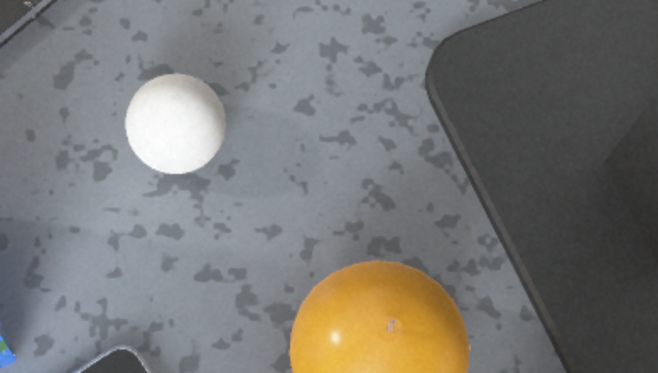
Operator: Could you estimate how far the ball at x=176, y=124 is from the camera? In inches, please. Spell it out.
Robot: twenty inches
Operator: Calculate the distance from the ball at x=176, y=124 to pixel x=515, y=265. In inches, please. Spell it out.
Robot: six inches
Operator: please estimate depth for pixel x=382, y=7
In inches, please. Spell it out.
Robot: twenty-three inches
